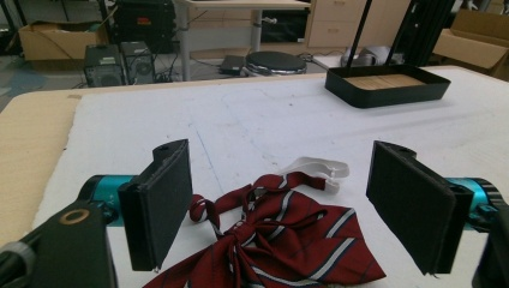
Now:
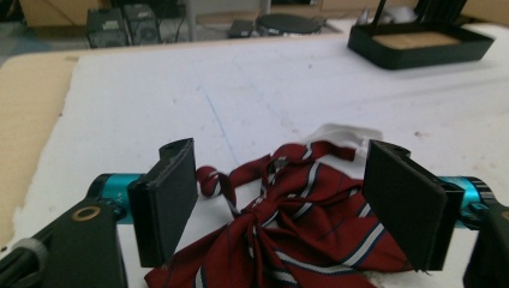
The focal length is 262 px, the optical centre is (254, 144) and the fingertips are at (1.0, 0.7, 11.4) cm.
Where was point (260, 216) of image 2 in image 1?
[240, 237]
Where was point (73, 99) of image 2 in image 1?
[76, 134]
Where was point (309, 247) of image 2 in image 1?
[281, 264]
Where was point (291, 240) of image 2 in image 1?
[266, 258]
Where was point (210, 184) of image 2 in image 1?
[198, 209]
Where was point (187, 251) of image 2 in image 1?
[176, 268]
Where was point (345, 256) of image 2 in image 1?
[311, 271]
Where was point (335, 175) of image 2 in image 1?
[306, 202]
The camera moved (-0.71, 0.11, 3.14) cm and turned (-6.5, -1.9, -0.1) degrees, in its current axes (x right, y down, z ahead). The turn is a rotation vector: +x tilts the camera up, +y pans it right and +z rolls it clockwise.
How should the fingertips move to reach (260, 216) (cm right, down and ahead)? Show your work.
In image 1: (240, 237)
Lens distortion: small
Corrected for the turn = (240, 237) rotated by (6.5, 1.9, 0.1) degrees = (249, 205)
Disparity in x = 249 - 260 = -11 px
Pixels from centre = 249 - 254 = -5 px
Depth = (focal length * move right - pixels from centre * move ahead) / disparity = (262 * (-0.71) - (-5) * 3.14) / (-11) = (-186.02 - (-15.7)) / (-11) = -170.32 / (-11) = 15.5 cm
Right of the camera = (x - centre x) * depth / focal length = (260 - 254) * 15.5 / 262 = 0.4 cm
Down from the camera = (y - centre y) * depth / focal length = (216 - 144) * 15.5 / 262 = 4.3 cm
Offset = (right, down, depth) - fingertips = (0.4, 4.3, 15.5) - (1.0, 0.7, 11.4) = (-0.6, 3.6, 4.1) cm
Would closing now pinch that exact spot? no
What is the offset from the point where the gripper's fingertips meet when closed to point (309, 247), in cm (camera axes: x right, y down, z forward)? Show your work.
In image 1: (281, 264)
Lens distortion: small
Corrected for the turn = (281, 264) rotated by (6.5, 1.9, 0.1) degrees = (288, 230)
Disparity in x = 288 - 309 = -21 px
Pixels from centre = 288 - 254 = 34 px
Depth = (focal length * move right - pixels from centre * move ahead) / disparity = (262 * (-0.71) - 34 * 3.14) / (-21) = (-186.02 - 106.76) / (-21) = -292.78 / (-21) = 13.9 cm
Right of the camera = (x - centre x) * depth / focal length = (309 - 254) * 13.9 / 262 = 2.9 cm
Down from the camera = (y - centre y) * depth / focal length = (247 - 144) * 13.9 / 262 = 5.5 cm
Offset = (right, down, depth) - fingertips = (2.9, 5.5, 13.9) - (1.0, 0.7, 11.4) = (1.9, 4.8, 2.5) cm
Would closing now pinch that exact spot? no
